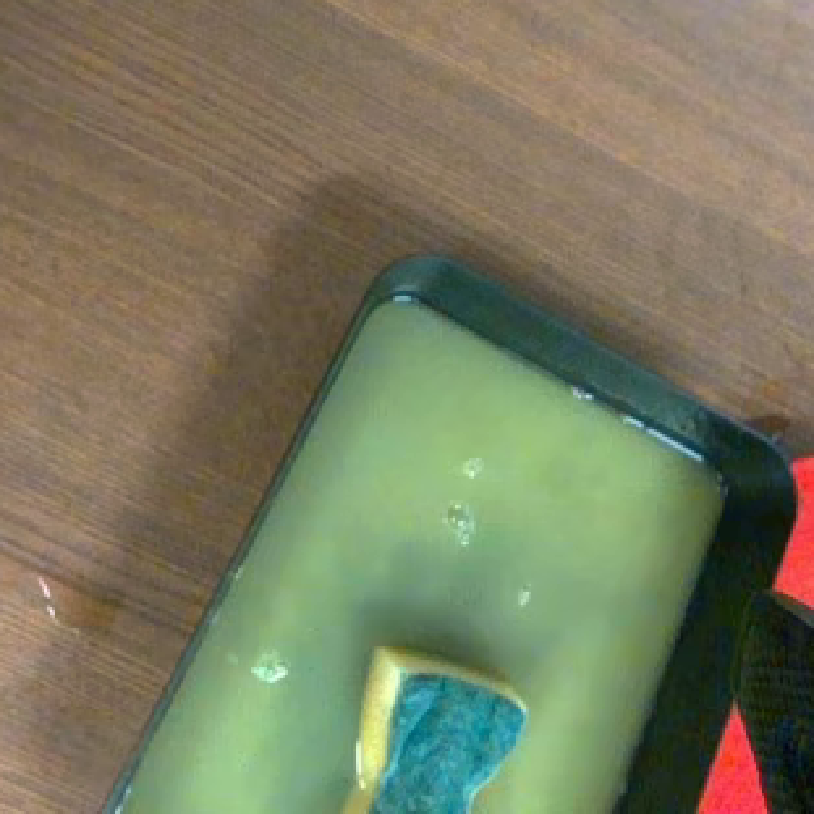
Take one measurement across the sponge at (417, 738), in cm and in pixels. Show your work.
Physical size ~ 5.3 cm
Opposite edges: (361, 729), (509, 753)
Size in pixels = sqrt((509 - 361)**2 + (753 - 729)**2) = 150 px
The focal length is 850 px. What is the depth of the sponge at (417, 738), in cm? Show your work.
Distance = focal length * physical size / size in pixels = 850 * 5.3 / 150 = 30.0 cm
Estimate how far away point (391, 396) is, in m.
0.347
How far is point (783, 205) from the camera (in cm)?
41.0
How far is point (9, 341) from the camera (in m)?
0.328
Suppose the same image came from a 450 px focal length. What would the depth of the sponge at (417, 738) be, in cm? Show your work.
Distance = focal length * physical size / size in pixels = 450 * 5.3 / 150 = 15.9 cm
